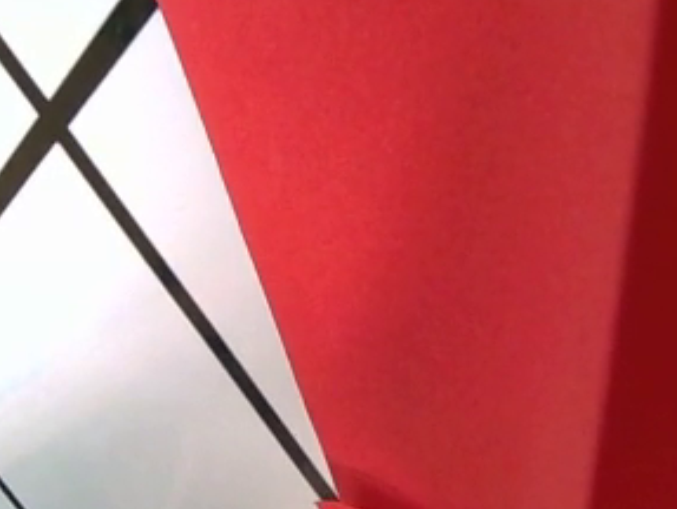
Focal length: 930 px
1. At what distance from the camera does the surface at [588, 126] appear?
Somewhere near 2.9 in.
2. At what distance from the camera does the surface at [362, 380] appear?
Somewhere near 4.3 in.
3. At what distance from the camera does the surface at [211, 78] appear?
Somewhere near 4.2 in.
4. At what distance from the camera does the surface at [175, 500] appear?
Somewhere near 6.4 in.
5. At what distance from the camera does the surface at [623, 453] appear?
Somewhere near 3.2 in.
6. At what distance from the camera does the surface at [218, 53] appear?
Somewhere near 4.0 in.
